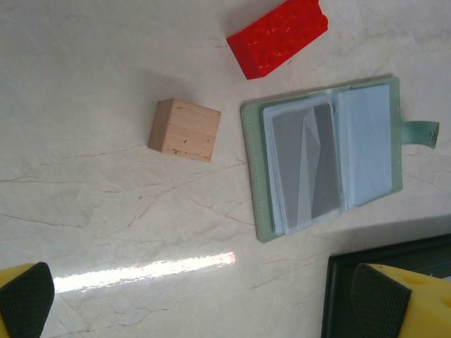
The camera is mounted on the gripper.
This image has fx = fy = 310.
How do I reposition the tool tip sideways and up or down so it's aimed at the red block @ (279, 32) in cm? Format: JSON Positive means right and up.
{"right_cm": 5.0, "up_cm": 6.3}
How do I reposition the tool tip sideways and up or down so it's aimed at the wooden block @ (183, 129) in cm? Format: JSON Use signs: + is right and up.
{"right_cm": -0.9, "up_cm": 1.6}
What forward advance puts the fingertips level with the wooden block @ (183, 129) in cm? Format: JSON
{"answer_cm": 9.0}
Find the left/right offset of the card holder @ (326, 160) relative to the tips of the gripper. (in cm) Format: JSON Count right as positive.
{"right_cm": 9.8}
